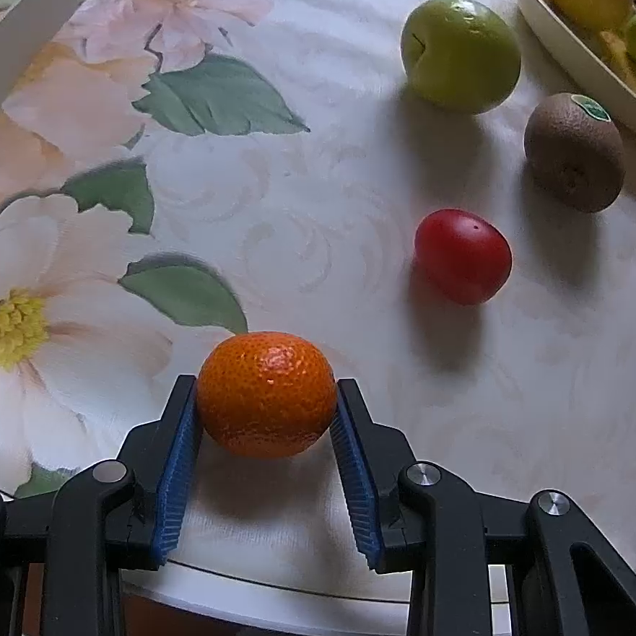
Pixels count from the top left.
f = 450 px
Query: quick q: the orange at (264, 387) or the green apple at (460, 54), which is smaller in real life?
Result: The orange.
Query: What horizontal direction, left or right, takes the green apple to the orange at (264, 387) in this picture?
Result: Left.
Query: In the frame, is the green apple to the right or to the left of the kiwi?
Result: Left.
